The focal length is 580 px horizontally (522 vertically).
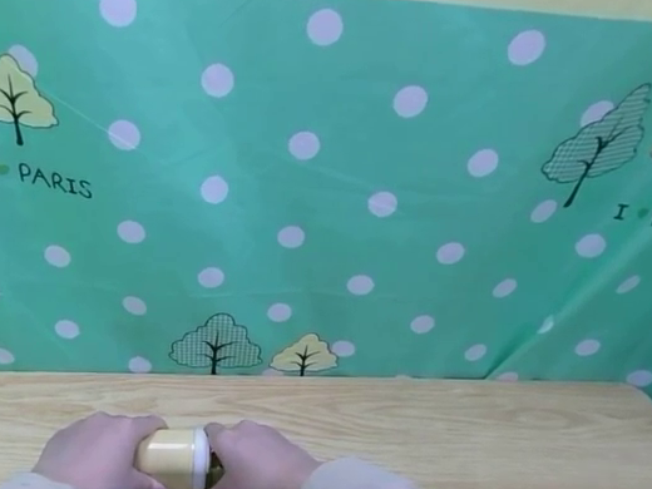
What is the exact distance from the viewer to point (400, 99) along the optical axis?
52.0cm

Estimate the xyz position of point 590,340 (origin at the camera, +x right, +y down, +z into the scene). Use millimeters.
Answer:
(291, 124, 738)

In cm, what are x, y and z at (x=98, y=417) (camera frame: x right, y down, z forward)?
(-17.7, 15.0, 42.7)

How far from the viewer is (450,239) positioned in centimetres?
61.1

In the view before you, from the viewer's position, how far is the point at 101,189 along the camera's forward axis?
50.3 cm

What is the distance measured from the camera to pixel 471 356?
2.345 ft

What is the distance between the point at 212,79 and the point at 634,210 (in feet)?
1.407

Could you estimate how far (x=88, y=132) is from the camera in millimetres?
477

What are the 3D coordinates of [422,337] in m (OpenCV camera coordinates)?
(0.104, 0.115, 0.679)

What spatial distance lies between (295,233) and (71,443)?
297 millimetres

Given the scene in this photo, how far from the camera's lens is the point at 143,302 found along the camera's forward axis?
1.900 feet

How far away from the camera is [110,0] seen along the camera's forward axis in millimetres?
426

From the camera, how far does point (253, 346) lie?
644 mm

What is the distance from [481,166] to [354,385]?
29.8 centimetres

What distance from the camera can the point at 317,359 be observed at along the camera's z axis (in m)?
0.679

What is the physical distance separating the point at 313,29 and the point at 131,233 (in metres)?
0.239

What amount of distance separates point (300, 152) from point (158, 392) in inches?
12.78
